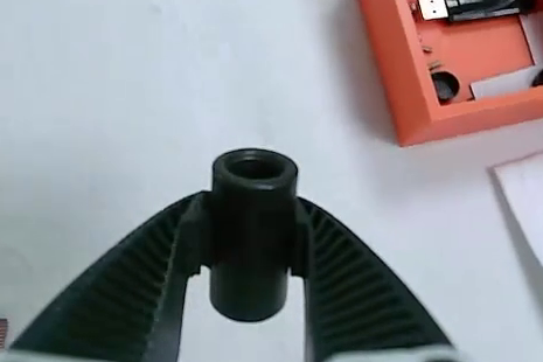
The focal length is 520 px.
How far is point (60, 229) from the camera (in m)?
0.253
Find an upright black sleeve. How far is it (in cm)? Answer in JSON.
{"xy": [251, 246], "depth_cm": 13.1}
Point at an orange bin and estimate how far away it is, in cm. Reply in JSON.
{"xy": [397, 43], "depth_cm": 23.8}
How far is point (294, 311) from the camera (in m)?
0.241
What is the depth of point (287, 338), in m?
0.238
